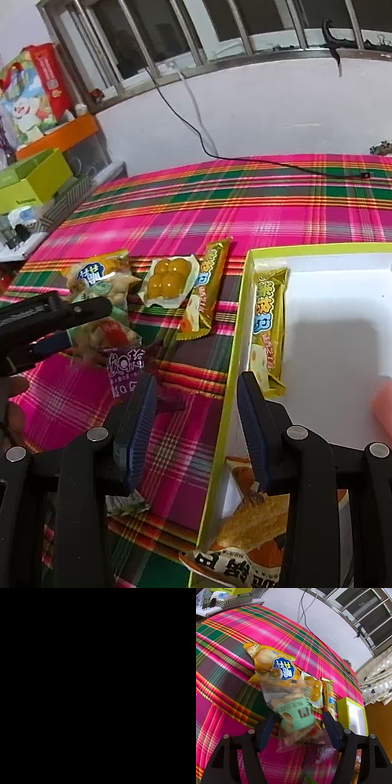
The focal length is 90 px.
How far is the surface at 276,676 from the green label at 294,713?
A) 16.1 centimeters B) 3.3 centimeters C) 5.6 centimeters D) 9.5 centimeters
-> C
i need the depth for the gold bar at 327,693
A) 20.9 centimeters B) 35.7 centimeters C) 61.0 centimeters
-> A
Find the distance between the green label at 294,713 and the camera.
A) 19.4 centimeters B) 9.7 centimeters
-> B
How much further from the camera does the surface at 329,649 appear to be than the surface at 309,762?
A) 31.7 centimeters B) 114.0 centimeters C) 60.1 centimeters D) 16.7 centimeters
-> A
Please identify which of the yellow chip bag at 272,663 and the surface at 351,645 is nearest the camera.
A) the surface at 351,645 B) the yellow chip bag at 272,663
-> B
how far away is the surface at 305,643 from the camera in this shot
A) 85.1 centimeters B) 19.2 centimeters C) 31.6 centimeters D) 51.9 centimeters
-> C
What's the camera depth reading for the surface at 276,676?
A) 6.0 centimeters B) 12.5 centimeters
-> B
